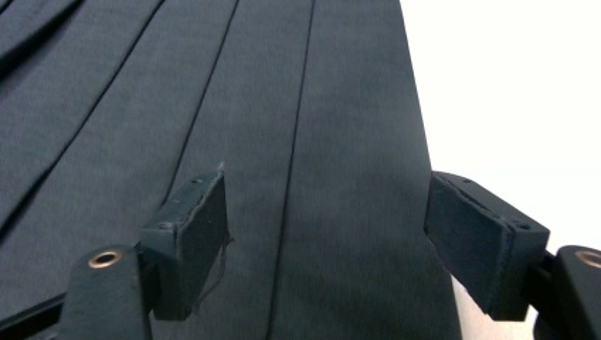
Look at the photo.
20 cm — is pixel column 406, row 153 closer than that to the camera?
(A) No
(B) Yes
B
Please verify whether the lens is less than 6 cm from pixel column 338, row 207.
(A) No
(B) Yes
A
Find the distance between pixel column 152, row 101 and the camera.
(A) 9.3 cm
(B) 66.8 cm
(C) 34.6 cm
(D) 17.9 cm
D
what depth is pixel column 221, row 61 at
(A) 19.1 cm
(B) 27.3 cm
A
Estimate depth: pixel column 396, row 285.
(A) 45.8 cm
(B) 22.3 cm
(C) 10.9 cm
C
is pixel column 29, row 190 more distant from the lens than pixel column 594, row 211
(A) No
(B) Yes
B
